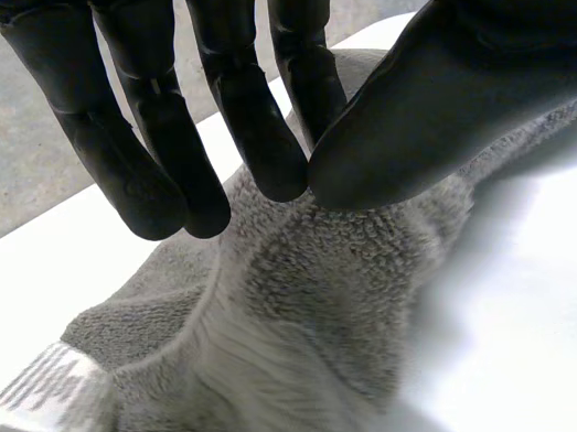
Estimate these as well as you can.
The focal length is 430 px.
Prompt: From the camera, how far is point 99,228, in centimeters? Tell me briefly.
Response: Looking through the camera, point 99,228 is about 51.2 centimeters away.

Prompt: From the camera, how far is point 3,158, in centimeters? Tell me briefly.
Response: Looking through the camera, point 3,158 is about 61.2 centimeters away.

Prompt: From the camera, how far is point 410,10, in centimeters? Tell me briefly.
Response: Looking through the camera, point 410,10 is about 103.4 centimeters away.

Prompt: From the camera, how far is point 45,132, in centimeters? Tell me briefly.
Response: Looking through the camera, point 45,132 is about 63.8 centimeters away.

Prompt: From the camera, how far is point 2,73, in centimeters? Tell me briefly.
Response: Looking through the camera, point 2,73 is about 59.4 centimeters away.

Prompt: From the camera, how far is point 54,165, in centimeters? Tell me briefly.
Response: Looking through the camera, point 54,165 is about 65.3 centimeters away.

